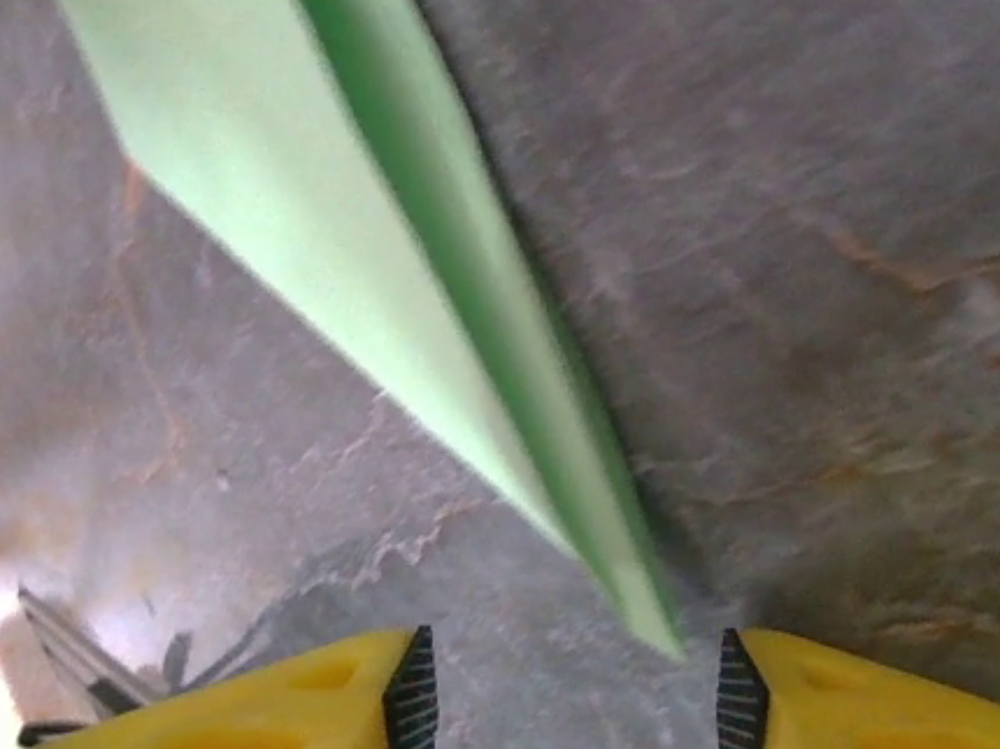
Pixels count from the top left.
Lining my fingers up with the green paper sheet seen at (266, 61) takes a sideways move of 4 cm to the left.
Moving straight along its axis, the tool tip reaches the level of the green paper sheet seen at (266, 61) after 5 cm.
